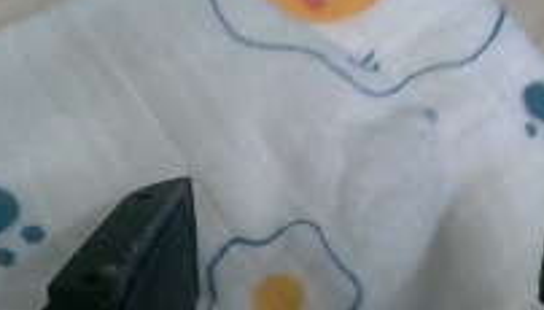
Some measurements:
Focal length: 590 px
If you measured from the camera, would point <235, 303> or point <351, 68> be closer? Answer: point <235, 303>
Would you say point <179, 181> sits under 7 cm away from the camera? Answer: No
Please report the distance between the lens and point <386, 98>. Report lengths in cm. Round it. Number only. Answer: 12
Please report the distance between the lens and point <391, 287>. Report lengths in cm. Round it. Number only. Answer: 11
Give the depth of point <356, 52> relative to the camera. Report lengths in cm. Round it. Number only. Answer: 12
